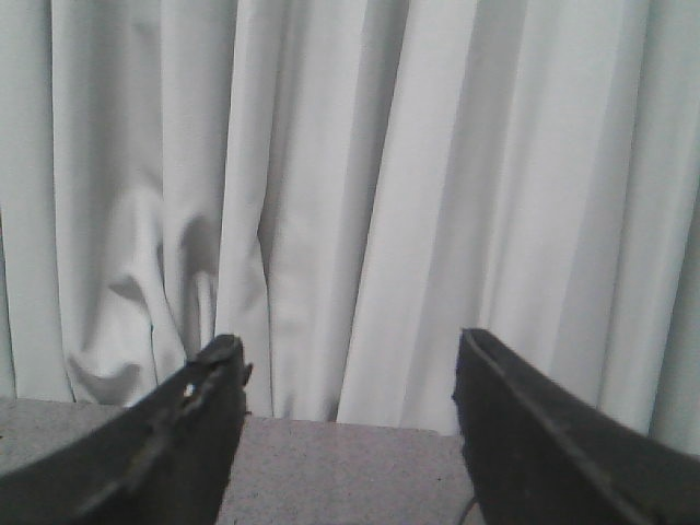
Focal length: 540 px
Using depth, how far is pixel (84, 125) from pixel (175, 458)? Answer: Approx. 607 millimeters
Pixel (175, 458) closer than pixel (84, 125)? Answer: Yes
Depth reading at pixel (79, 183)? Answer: Approx. 598 millimeters
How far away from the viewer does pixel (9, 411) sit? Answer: Approx. 617 millimeters
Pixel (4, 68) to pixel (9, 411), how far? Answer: Approx. 379 millimeters
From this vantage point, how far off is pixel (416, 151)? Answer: Approx. 614 millimeters
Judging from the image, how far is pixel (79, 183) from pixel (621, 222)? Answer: Approx. 626 millimeters
